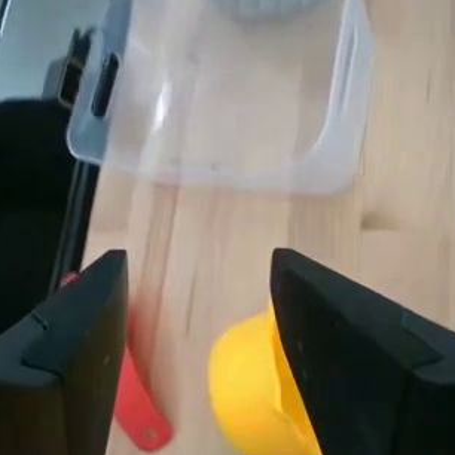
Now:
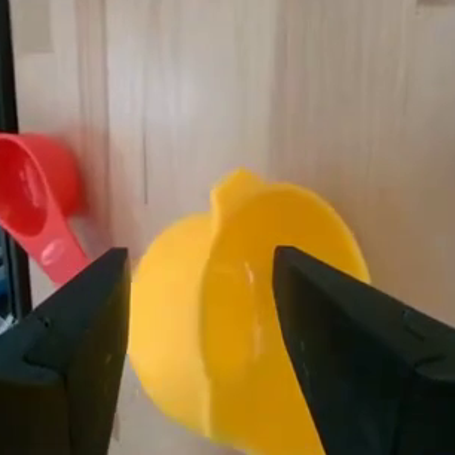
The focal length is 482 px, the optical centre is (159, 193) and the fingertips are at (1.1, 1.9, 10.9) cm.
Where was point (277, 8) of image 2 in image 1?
[288, 224]
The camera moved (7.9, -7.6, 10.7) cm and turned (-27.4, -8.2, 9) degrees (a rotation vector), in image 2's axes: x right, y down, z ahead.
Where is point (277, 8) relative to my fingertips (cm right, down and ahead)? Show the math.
Match in image 1: (288, 224)
Lens distortion: small
Without the rotation = (288, 224) rotated by (27.4, 8.2, -9) degrees = (368, -55)
Disparity in x = 368 - 277 = 91 px
Pixels from centre = 368 - 159 = 209 px
Depth = (focal length · move right - pixels from centre · move ahead) / disparity = (482 · 7.9 - 209 · 10.7) / 91 = (3807.8 - 2236.3) / 91 = 1571.5 / 91 = 17.3 cm
Right of the camera = (x - centre x) · depth / focal length = (277 - 159) · 17.3 / 482 = 4.2 cm
Down from the camera = (y - centre y) · depth / focal length = (8 - 193) · 17.3 / 482 = -6.6 cm
From the fingertips = (right, down, depth) - fingertips = (4.2, -6.6, 17.3) - (1.1, 1.9, 10.9) = (3.1, -8.5, 6.4) cm
Between the fingers? no
